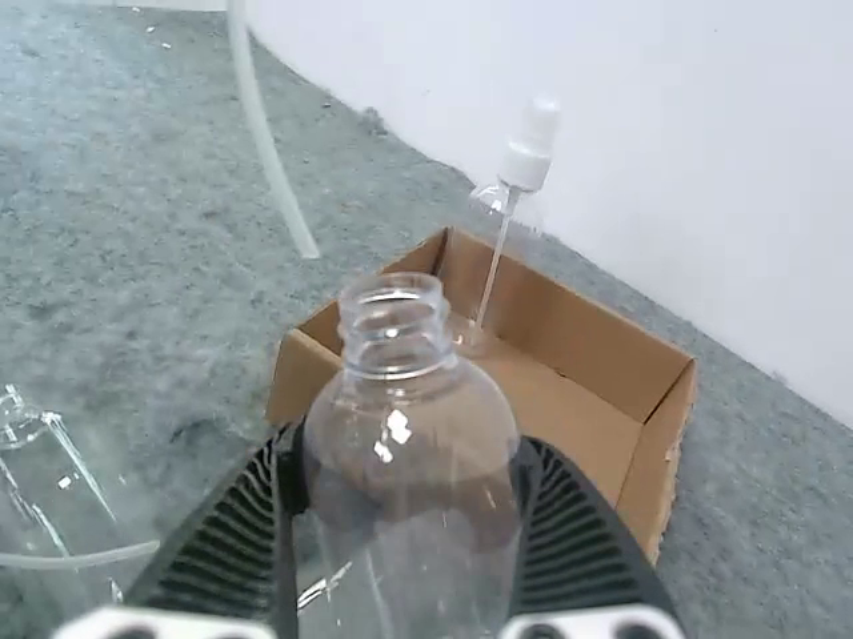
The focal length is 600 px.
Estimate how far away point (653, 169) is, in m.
0.466
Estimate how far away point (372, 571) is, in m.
0.121
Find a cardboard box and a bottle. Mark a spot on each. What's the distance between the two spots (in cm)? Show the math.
Cardboard box: pixel (593, 386), depth ≈ 34.6 cm
Bottle: pixel (409, 446), depth ≈ 11.2 cm
Offset in the image plane ≈ 9.6 cm
Depth offset = 34.6 - 11.2 = 23.4 cm
Distance = √(offset in the image plane² + depth offset²) = √(9.6² + 23.4²) = 25.3 cm
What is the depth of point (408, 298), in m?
0.115
